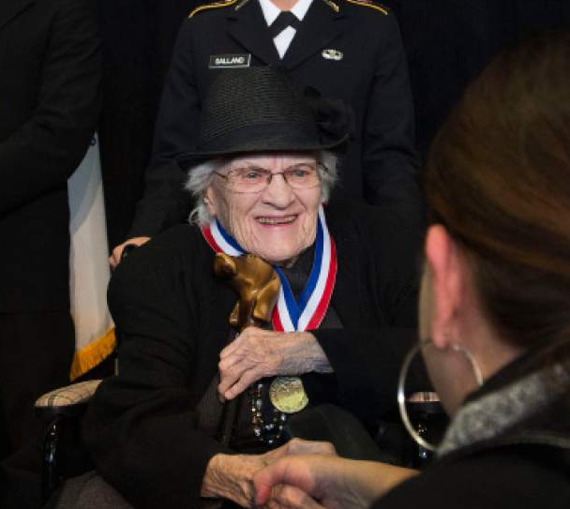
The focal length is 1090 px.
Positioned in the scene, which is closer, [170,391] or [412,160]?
[170,391]

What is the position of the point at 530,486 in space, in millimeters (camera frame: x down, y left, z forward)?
(148, -156, 706)

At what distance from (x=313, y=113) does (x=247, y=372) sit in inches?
22.3

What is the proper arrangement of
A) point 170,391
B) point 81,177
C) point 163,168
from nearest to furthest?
1. point 170,391
2. point 163,168
3. point 81,177

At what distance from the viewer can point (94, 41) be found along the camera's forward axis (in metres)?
2.72

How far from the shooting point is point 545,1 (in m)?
2.93

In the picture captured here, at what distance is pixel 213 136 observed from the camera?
2.06m

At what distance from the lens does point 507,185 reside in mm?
772

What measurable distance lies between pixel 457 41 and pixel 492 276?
227 centimetres

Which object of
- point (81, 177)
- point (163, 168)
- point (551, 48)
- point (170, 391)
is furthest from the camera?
point (81, 177)

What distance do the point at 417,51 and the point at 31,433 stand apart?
56.9 inches

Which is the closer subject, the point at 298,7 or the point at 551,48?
the point at 551,48

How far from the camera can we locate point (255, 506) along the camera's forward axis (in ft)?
5.18

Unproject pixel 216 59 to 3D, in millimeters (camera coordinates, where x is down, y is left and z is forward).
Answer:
(-467, 165, 2602)

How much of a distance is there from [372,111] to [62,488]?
123cm

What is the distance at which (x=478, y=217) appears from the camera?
0.79 meters

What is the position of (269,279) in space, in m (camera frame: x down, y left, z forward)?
(0.05, 0.03, 2.02)

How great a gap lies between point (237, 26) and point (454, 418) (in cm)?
193

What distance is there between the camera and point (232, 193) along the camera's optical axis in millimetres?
2088

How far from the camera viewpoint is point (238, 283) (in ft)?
6.59

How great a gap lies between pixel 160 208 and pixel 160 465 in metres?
0.79

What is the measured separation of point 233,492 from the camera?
171 centimetres

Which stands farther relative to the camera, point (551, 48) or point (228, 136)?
point (228, 136)
